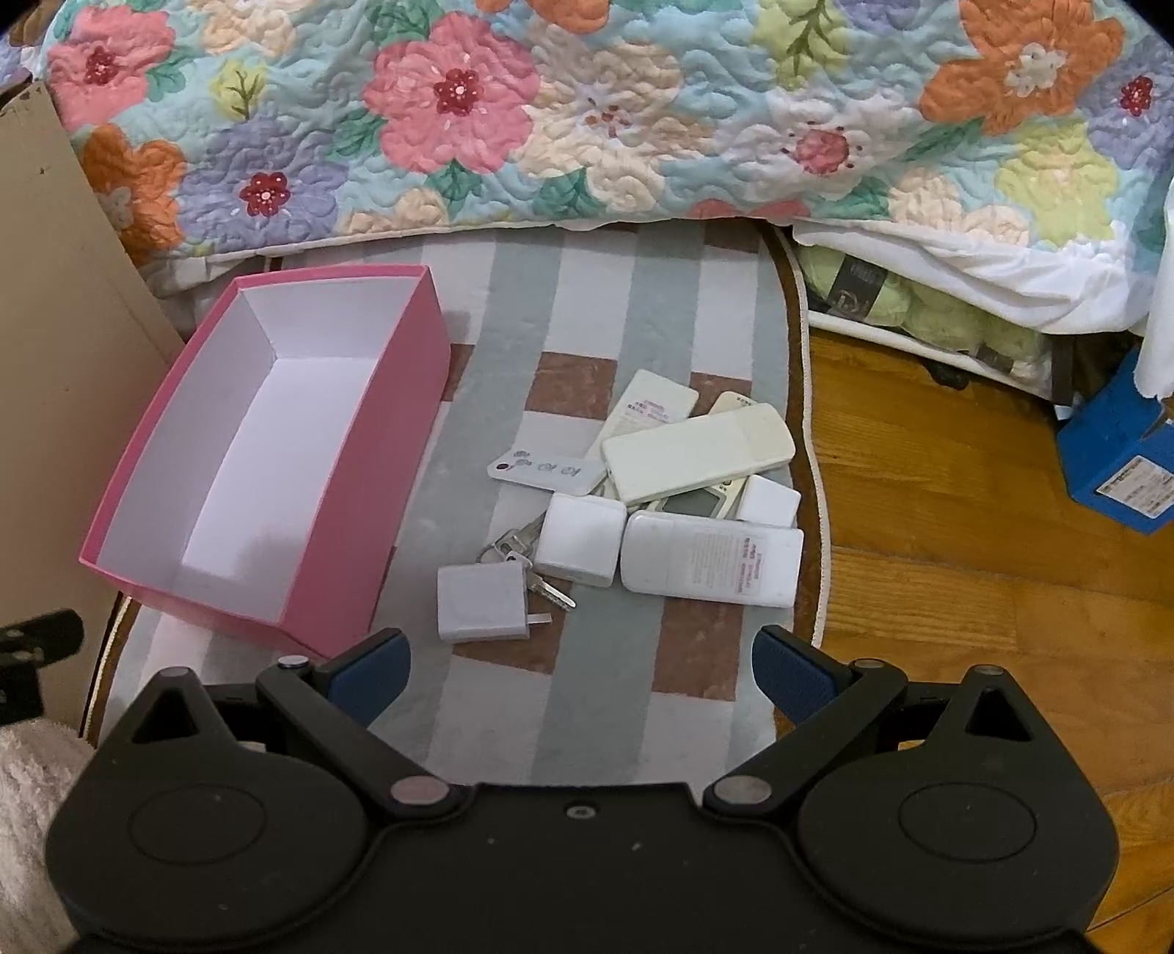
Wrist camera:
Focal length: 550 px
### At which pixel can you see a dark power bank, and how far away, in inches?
I'd need a view that shows the dark power bank, and this one doesn't.

### Give the pixel coordinates of a cream remote.
(698,452)

### Where in the image can you see a plug adapter?
(483,604)

